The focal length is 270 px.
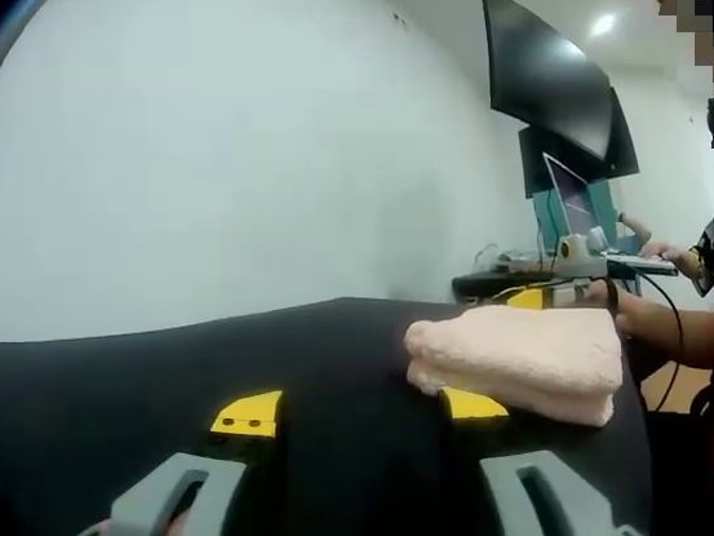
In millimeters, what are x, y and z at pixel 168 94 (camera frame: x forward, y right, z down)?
(444, -458, -422)

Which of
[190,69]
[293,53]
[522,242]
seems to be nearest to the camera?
[190,69]

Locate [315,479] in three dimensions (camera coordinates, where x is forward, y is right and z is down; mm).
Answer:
(116, -23, 116)

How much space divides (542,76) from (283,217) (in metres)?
0.758

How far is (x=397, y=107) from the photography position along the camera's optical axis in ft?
3.209

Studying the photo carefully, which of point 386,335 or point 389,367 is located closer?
point 389,367

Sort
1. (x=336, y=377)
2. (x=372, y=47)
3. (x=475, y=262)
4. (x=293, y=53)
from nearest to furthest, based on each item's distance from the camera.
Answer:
(x=336, y=377), (x=293, y=53), (x=372, y=47), (x=475, y=262)

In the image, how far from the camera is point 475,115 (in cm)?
148.4

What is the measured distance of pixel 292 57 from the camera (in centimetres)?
66.9

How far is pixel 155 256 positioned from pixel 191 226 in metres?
0.107

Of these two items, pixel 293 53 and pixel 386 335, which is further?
pixel 293 53

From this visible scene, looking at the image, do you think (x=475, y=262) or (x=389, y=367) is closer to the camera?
(x=389, y=367)

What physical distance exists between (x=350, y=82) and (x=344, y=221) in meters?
0.533

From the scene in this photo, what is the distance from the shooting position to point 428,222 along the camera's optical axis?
42.31 inches

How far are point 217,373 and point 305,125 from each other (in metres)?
0.702

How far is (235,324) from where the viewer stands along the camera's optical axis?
20.12 inches

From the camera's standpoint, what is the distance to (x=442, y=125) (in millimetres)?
1181

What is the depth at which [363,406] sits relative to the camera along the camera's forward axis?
20.0 centimetres

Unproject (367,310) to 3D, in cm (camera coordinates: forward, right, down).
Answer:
(60.5, 2.3, 9.5)

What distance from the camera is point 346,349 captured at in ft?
1.128

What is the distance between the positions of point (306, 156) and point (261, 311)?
1.446ft

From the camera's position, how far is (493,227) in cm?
150.7

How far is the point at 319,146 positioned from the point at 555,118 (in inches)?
25.95
